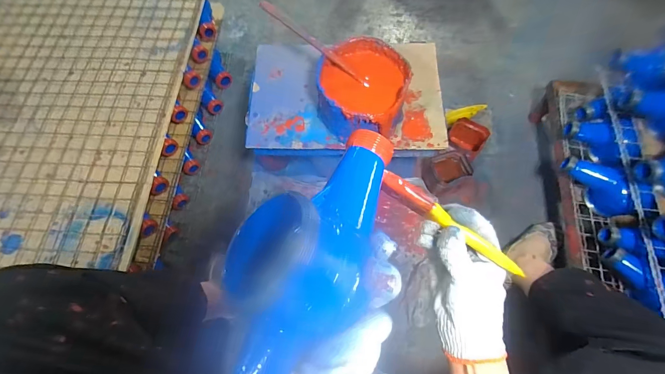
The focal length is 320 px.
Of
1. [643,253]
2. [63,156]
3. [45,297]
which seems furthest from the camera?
[63,156]

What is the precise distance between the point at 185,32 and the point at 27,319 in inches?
26.64

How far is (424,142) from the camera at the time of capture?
588 millimetres

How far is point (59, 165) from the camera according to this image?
0.635 metres

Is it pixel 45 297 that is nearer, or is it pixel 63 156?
pixel 45 297

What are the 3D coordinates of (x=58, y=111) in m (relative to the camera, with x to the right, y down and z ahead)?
(-0.586, -0.161, 0.677)

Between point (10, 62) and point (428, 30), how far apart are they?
110.5 centimetres

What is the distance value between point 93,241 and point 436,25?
1.080 m

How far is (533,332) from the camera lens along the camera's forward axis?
431 millimetres

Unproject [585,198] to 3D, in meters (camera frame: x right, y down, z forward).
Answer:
(0.543, 0.024, 0.681)

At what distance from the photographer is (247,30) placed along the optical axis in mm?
1037

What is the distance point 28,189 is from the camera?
2.029 feet

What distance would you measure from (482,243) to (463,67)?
80.9 cm

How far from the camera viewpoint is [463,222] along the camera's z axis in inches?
12.22

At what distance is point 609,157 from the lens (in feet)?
2.201

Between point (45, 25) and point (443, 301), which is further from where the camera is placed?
point (45, 25)

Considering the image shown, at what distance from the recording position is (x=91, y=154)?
645mm

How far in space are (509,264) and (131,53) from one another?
34.06 inches

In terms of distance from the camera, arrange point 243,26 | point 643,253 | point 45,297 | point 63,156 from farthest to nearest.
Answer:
point 243,26 > point 63,156 > point 643,253 > point 45,297

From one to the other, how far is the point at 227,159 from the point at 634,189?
88.9cm

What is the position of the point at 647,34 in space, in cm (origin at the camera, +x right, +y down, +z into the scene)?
(84.6, -41.0, 85.0)

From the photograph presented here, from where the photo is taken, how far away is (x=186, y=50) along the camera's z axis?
75.2cm

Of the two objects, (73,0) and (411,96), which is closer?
(411,96)
